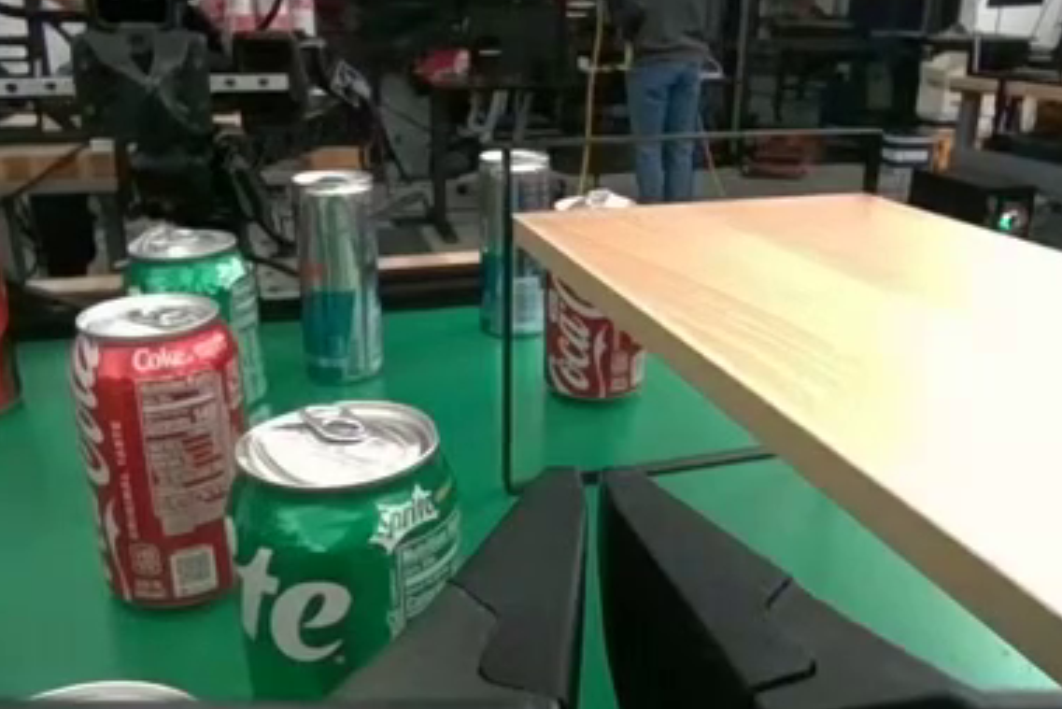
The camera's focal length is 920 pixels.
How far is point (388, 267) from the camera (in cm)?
82.6
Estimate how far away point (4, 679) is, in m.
0.342
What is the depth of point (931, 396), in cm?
22.7
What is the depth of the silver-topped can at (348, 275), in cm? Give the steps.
Real span ≈ 4.9 cm
Endpoints: (302, 279), (377, 274)
Span in pixels = √((377 - 302)² + (279 - 274)²) = 75 px
Depth = focal length · real span / span in pixels = 920 · 4.9 / 75 = 60.1 cm
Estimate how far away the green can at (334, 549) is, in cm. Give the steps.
Real span ≈ 5.9 cm
Endpoints: (237, 562), (460, 533)
Span in pixels = √((460 - 237)² + (562 - 533)²) = 225 px
Depth = focal length · real span / span in pixels = 920 · 5.9 / 225 = 24.1 cm
